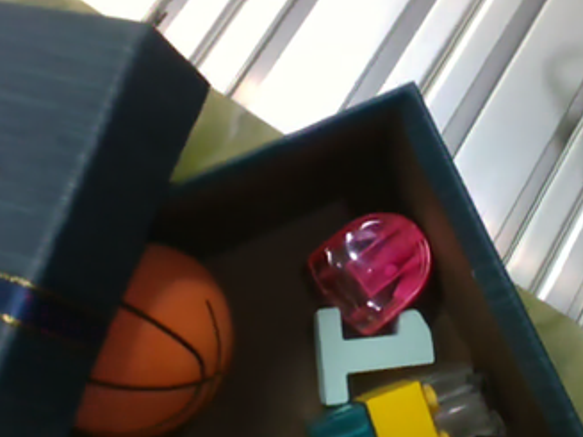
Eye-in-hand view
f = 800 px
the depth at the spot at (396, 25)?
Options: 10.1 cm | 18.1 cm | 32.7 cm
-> 32.7 cm
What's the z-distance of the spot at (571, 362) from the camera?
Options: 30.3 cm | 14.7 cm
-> 30.3 cm
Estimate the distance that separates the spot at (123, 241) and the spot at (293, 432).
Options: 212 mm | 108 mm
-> 108 mm
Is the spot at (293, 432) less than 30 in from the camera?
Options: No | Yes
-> Yes
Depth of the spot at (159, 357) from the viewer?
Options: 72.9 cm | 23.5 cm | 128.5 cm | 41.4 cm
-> 23.5 cm
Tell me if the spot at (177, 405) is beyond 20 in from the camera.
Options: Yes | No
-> No
